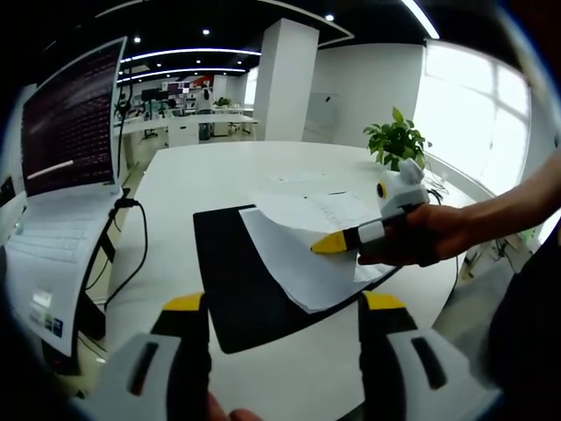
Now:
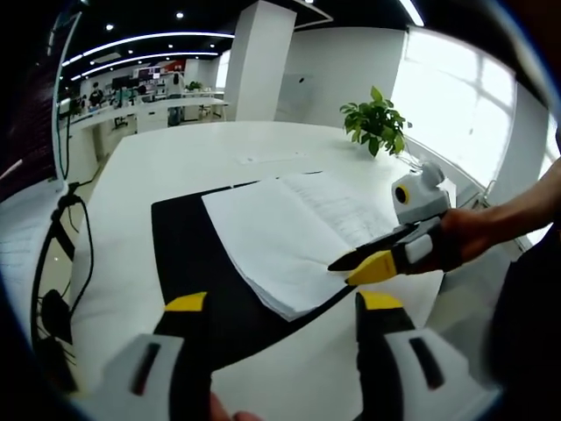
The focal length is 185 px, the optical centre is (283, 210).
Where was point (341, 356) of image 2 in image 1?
[351, 350]
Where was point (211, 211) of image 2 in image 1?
[248, 224]
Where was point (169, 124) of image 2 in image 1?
[200, 138]
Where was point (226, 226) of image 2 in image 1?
[260, 237]
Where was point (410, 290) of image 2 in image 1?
[419, 300]
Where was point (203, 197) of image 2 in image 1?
[241, 211]
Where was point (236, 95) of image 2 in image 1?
[264, 113]
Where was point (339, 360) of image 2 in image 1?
[349, 352]
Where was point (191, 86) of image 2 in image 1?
[220, 102]
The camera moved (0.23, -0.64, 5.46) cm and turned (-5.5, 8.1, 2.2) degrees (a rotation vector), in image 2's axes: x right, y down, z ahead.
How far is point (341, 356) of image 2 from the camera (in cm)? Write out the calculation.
In image 1: (351, 350)
Lens distortion: too large to triangulate
Depth: about 16.3 cm
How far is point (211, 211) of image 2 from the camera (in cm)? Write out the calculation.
In image 1: (248, 224)
Lens distortion: small
With the camera's turn undone = (248, 224) rotated by (5.5, -8.1, -2.2) degrees = (220, 208)
Disparity in x = 220 - 211 = 9 px, too small to triangulate
Depth: about 32.9 cm
